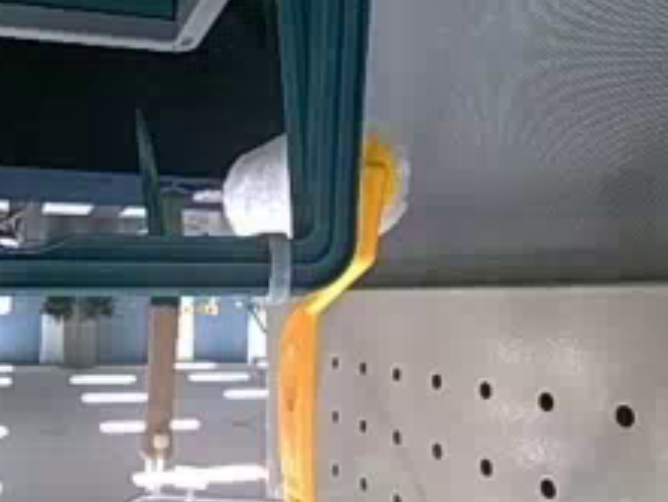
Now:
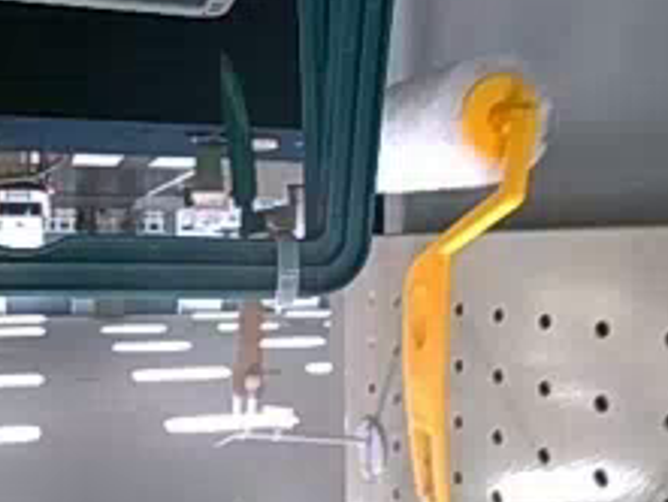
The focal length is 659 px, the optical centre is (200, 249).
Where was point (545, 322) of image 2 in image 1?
[436, 382]
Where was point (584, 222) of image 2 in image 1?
[480, 279]
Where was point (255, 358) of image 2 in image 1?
[162, 417]
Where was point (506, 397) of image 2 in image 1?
[404, 459]
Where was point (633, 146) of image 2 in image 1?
[519, 205]
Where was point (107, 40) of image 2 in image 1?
[68, 91]
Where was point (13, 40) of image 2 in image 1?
out of view
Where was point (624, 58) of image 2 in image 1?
[509, 119]
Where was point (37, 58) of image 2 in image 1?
out of view
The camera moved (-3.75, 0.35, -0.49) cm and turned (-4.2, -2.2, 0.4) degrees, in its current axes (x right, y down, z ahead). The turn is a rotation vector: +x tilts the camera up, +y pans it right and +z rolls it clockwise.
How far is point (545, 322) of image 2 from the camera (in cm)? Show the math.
Same point in image 1: (436, 382)
Lens distortion: small
Corrected for the turn = (436, 382) rotated by (4.2, 2.2, -0.4) degrees = (463, 332)
Shift in x = 463 − 545 = -82 px
Pixels from centre = 463 − 200 = 263 px
Depth = (focal length × move right − pixels from centre × move ahead) / shift = (659 × (-3.75) − 263 × (-0.49)) / (-82) = (-2471.25 − (-128.87)) / (-82) = -2342.38 / (-82) = 28.6 cm
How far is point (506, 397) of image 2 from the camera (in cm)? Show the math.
Same point in image 1: (404, 459)
Lens distortion: small
Corrected for the turn = (404, 459) rotated by (4.2, 2.2, -0.4) degrees = (429, 408)
Shift in x = 429 − 506 = -77 px
Pixels from centre = 429 − 200 = 229 px
Depth = (focal length × move right − pixels from centre × move ahead) / shift = (659 × (-3.75) − 229 × (-0.49)) / (-77) = (-2471.25 − (-112.21)) / (-77) = -2359.04 / (-77) = 30.6 cm
